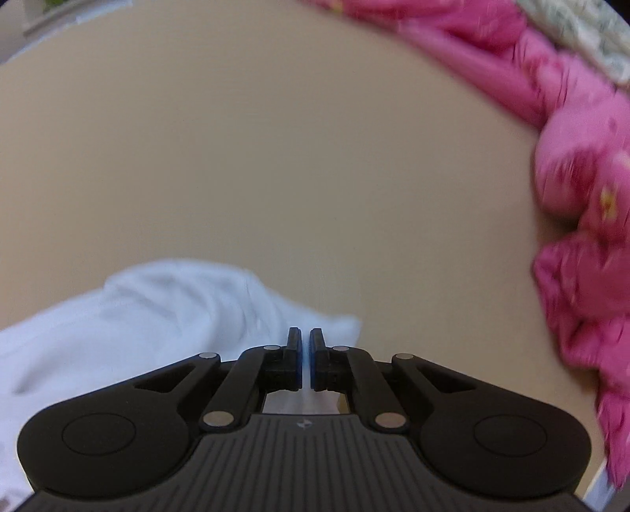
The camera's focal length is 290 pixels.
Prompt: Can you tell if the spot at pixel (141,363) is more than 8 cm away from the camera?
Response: yes

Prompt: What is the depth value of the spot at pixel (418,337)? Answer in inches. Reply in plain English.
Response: Seen from the camera, the spot at pixel (418,337) lies at a depth of 8.9 in.

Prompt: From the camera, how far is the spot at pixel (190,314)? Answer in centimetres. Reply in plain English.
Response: Measured from the camera, the spot at pixel (190,314) is 20.5 cm away.

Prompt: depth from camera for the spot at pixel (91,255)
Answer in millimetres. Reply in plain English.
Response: The camera sees the spot at pixel (91,255) at a depth of 217 mm.

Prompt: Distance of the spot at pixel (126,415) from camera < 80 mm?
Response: yes

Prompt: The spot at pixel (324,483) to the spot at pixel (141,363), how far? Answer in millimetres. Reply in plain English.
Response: The distance from the spot at pixel (324,483) to the spot at pixel (141,363) is 184 mm.

